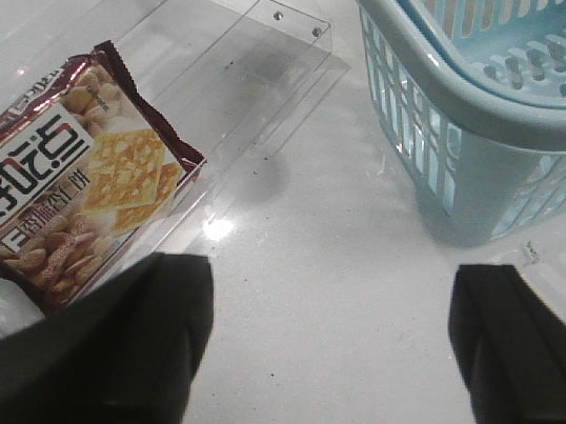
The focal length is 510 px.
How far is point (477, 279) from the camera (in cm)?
10.3
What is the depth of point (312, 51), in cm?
48.9
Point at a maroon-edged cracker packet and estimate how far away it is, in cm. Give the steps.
Location: (95, 164)
Edge pixels: (9, 108), (130, 241)
Apparent size = √((130 - 9)² + (241 - 108)²) = 180 px
Physical size ≈ 11.4 cm
Distance from the camera = focal length × physical size / apparent size = 510 × 11.4 / 180 = 32.3 cm
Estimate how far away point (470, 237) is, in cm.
35.8
